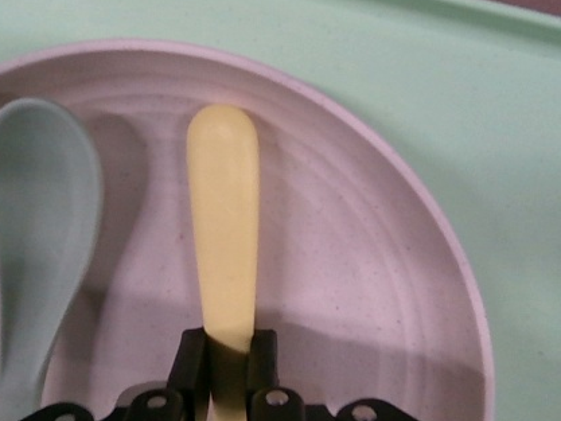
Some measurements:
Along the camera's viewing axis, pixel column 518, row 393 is 18 cm out.
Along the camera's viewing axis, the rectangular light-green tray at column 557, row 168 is 16 cm out.
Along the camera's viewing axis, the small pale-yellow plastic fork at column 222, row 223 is 15 cm out.
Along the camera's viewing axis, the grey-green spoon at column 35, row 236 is 15 cm out.
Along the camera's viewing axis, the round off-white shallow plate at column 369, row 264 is 17 cm out.
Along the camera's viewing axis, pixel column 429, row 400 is 17 cm out.
